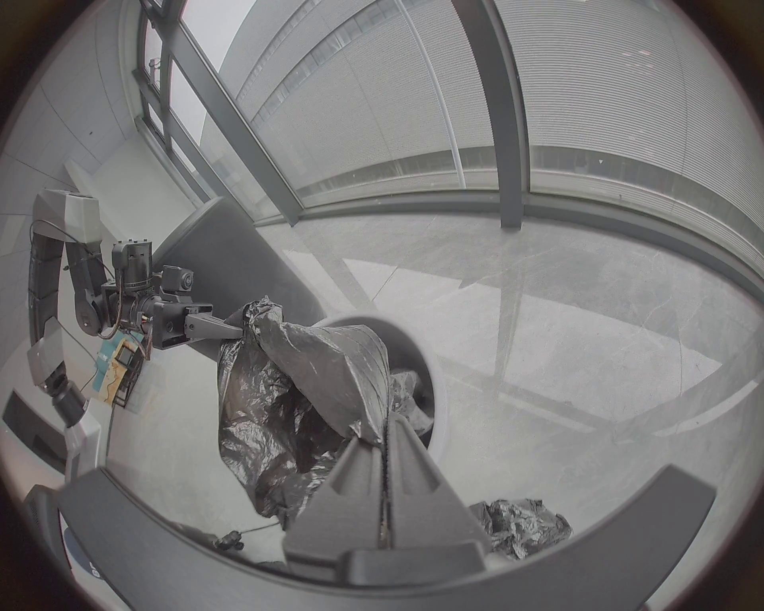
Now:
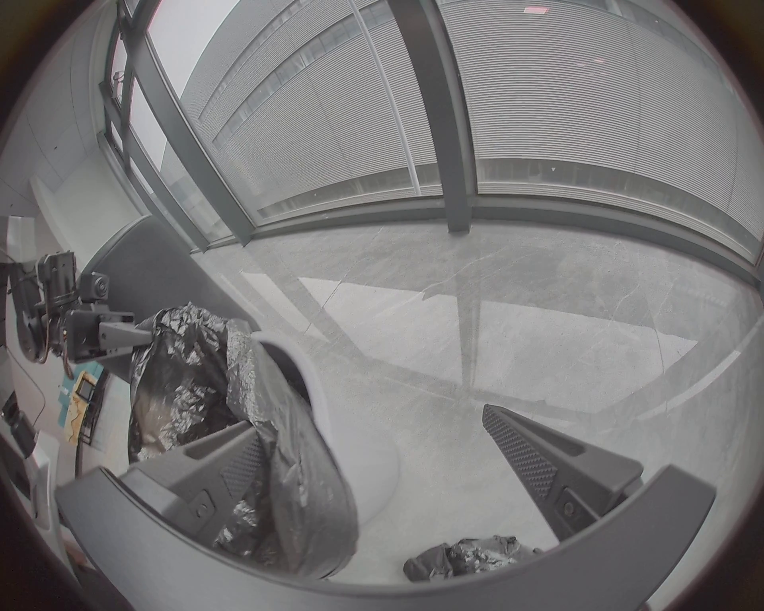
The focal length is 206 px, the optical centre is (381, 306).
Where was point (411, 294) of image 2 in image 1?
[465, 284]
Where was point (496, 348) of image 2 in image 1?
[539, 339]
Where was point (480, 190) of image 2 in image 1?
[533, 186]
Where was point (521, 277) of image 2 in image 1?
[566, 277]
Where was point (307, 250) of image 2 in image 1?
[360, 234]
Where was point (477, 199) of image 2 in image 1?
[530, 197]
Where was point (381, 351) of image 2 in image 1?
[437, 333]
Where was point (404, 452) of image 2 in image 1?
[454, 422]
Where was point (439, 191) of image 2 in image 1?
[491, 182]
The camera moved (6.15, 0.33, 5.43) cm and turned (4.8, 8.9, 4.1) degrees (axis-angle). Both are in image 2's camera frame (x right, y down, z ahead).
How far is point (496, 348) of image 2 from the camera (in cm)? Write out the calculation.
Match in image 1: (539, 339)
Lens distortion: too large to triangulate
Estimated depth ≈ 33.6 cm
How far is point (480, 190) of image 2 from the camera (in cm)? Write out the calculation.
Match in image 1: (533, 186)
Lens distortion: too large to triangulate
Estimated depth ≈ 55.4 cm
